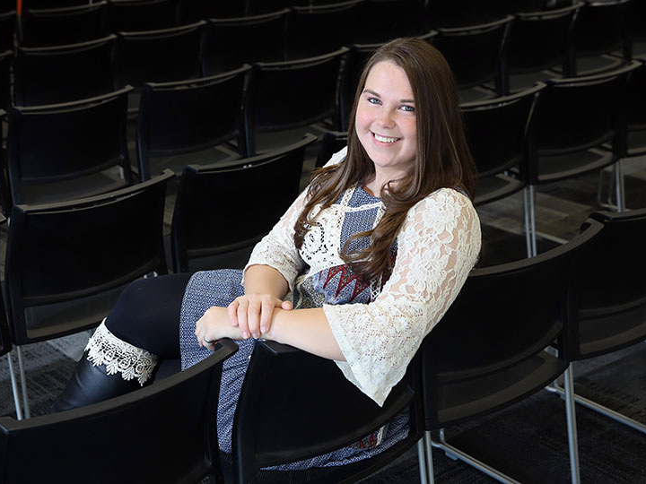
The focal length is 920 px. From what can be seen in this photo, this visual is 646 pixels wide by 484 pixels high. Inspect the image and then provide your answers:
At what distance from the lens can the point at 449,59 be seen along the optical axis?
5076 mm

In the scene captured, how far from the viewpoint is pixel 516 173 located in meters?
4.18

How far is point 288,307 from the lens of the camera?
2.21 m

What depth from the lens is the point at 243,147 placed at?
451 centimetres

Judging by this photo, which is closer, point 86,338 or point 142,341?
point 142,341

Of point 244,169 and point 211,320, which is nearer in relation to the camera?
point 211,320

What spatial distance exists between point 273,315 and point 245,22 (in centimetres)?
365

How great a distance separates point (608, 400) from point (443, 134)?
1597 mm

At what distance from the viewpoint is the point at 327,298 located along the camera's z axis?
7.82ft

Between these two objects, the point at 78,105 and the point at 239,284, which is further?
the point at 78,105

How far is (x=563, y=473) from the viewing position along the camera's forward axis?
296 centimetres

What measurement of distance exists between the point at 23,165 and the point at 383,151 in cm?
213

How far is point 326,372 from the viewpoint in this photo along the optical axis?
203 centimetres

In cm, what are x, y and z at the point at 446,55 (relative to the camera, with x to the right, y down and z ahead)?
(67, -102, 506)

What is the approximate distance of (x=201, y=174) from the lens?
10.1 feet

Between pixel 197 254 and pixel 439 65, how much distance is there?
1.36 m

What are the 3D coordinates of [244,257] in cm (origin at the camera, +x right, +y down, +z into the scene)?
(-29, 6, 342)

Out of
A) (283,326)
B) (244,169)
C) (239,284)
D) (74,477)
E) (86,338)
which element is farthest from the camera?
(86,338)

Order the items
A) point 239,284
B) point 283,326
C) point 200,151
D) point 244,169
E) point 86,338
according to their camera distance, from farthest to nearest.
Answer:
point 200,151 → point 86,338 → point 244,169 → point 239,284 → point 283,326

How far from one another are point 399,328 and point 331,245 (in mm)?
422

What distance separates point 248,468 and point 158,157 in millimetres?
2461

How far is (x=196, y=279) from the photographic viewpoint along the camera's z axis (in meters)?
2.46

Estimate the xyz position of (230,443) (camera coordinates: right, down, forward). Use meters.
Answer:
(-0.22, 0.48, 2.17)
